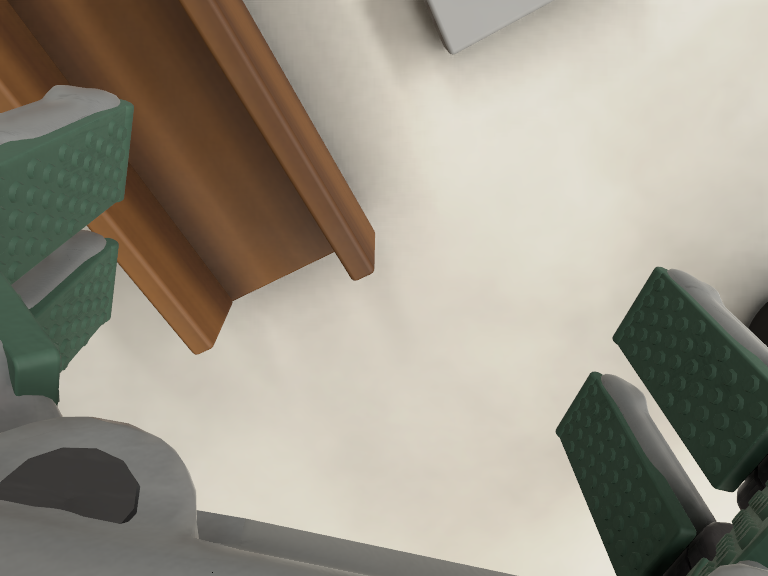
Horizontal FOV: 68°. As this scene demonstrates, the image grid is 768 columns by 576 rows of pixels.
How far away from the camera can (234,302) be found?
293 millimetres

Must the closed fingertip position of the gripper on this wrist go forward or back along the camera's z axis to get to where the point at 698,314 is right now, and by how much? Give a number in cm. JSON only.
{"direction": "back", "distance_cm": 2.0}

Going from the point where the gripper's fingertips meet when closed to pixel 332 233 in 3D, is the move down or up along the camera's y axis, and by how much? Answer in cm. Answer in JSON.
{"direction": "up", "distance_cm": 2.0}

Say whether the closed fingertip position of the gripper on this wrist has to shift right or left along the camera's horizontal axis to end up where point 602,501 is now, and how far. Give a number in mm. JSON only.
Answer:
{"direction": "right", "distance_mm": 48}

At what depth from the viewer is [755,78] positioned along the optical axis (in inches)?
9.53

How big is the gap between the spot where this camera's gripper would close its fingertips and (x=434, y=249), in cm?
15.4

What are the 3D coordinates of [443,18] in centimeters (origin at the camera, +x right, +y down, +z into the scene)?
(2.2, -9.9, 21.0)

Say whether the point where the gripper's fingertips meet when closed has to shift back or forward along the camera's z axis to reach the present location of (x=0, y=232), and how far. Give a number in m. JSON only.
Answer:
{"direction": "back", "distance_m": 0.052}

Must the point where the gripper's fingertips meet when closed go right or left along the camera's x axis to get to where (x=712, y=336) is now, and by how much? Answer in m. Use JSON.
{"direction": "right", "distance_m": 0.062}

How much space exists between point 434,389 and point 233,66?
8.03 inches

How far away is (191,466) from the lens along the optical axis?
0.349m

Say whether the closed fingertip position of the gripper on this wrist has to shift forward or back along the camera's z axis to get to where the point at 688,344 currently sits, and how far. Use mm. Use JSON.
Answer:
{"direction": "back", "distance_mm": 20}

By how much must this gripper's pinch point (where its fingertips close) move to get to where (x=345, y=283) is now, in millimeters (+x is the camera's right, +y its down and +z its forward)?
(-18, -3, 159)

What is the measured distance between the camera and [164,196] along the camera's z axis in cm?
24.1

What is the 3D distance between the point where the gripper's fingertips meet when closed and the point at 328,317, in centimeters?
17.2

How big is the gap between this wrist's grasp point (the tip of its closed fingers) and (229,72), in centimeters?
9.8

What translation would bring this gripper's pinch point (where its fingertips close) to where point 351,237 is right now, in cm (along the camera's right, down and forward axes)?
(-1.0, -1.9, 8.0)

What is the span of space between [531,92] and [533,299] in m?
0.103

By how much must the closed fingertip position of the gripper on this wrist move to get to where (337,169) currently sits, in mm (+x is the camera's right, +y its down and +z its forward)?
(-17, -48, 101)

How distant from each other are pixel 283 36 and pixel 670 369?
0.638ft
